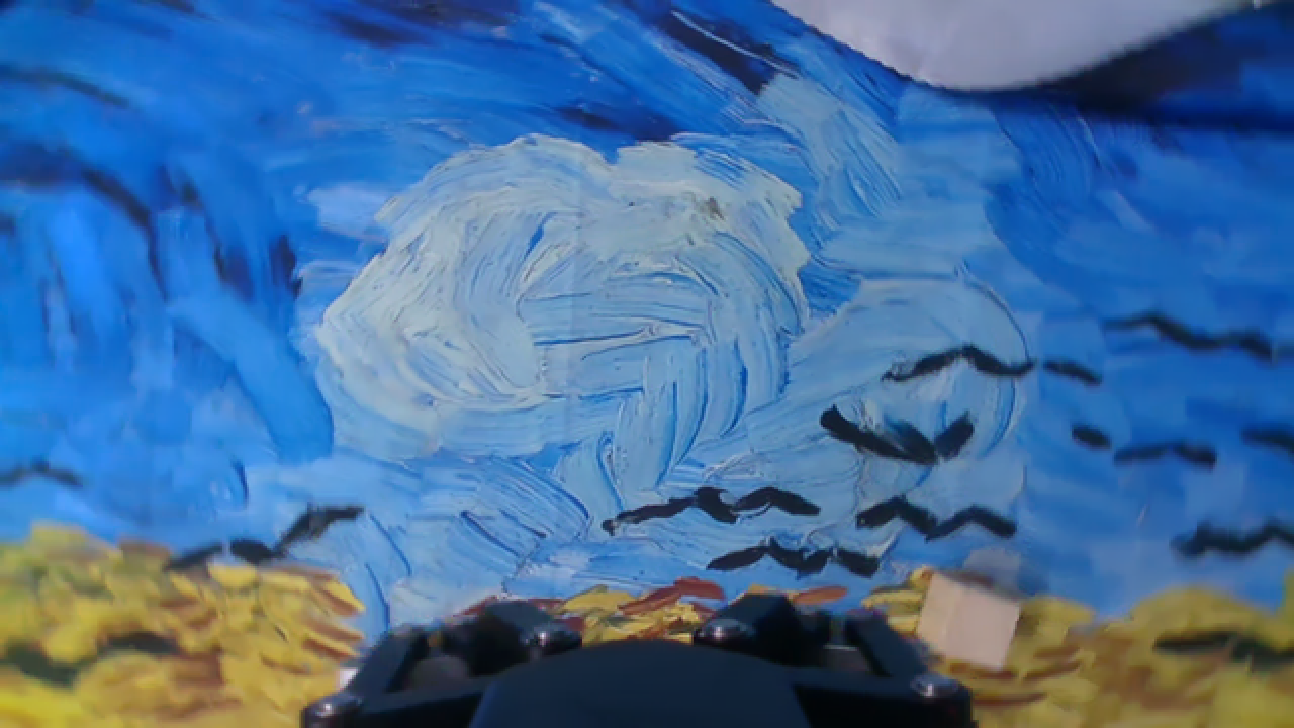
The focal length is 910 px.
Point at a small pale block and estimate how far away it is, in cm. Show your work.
Pixel: (967, 609)
Opposite edges: (957, 661), (978, 582)
Apparent size = √((978 − 957)² + (661 − 582)²) = 82 px
Physical size ≈ 3.5 cm
Depth = focal length × physical size ÷ apparent size = 910 × 3.5 ÷ 82 = 38.8 cm
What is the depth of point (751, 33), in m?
0.429
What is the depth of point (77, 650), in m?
0.419
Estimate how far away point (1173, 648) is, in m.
0.434
